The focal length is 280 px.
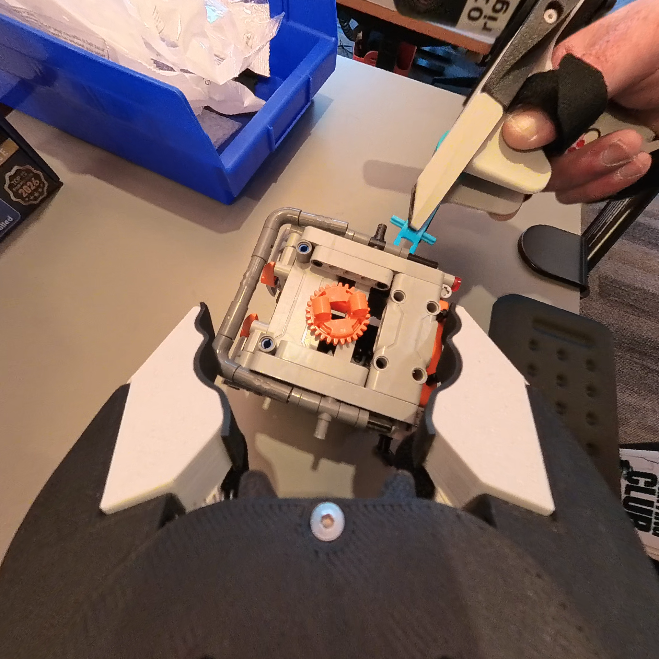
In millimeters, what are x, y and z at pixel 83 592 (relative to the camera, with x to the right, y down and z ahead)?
(-39, 42, 44)

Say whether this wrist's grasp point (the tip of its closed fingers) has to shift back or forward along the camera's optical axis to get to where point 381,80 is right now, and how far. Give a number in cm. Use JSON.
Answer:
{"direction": "forward", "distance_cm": 18.9}

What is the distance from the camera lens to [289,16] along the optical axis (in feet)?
0.891

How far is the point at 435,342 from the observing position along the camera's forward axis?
128 mm

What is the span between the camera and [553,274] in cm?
26.2

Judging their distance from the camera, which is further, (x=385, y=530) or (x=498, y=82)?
(x=498, y=82)

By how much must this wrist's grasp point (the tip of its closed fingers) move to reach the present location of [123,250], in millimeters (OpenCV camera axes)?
(-176, -52, 83)

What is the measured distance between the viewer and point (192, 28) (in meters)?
0.183

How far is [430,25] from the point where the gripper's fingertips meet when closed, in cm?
142.5

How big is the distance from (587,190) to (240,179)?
0.242 meters

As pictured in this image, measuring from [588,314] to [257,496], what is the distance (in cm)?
195.3

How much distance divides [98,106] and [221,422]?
272 mm

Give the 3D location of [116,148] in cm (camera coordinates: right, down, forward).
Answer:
(-19.2, -16.4, 25.0)

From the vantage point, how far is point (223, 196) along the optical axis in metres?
0.244

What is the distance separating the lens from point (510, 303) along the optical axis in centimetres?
23.9

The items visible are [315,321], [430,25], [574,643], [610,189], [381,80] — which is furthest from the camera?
[430,25]

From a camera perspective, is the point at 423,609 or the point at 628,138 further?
the point at 628,138

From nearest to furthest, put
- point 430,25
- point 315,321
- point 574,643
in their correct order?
point 574,643 → point 315,321 → point 430,25

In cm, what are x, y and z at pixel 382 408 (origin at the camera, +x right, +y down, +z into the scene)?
(2.2, 3.3, 11.4)

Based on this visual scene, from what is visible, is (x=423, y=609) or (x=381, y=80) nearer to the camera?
(x=423, y=609)

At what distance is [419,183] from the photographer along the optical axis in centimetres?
15.0

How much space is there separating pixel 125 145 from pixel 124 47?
72 millimetres

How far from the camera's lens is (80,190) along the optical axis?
0.821ft

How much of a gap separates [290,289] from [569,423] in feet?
0.738

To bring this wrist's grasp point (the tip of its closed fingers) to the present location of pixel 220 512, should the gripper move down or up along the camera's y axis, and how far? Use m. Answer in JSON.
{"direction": "down", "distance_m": 0.049}

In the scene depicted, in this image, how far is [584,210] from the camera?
1656mm

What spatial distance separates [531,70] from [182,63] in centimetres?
21.4
